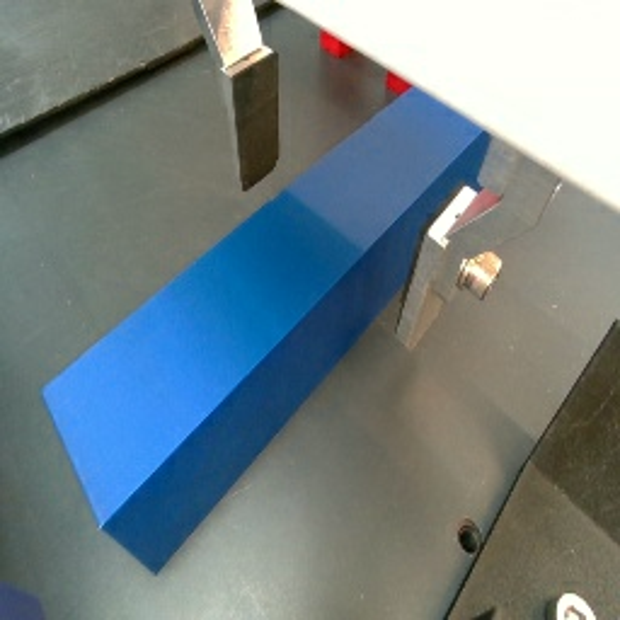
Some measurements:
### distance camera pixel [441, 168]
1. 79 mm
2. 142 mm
2. 142 mm

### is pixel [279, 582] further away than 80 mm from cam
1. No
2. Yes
2. Yes

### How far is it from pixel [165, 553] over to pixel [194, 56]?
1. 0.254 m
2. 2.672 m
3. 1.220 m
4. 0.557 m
1. 0.254 m

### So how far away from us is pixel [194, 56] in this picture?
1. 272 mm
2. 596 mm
1. 272 mm

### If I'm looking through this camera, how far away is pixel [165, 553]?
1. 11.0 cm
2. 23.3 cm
1. 11.0 cm

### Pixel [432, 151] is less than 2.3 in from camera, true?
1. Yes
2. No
2. No

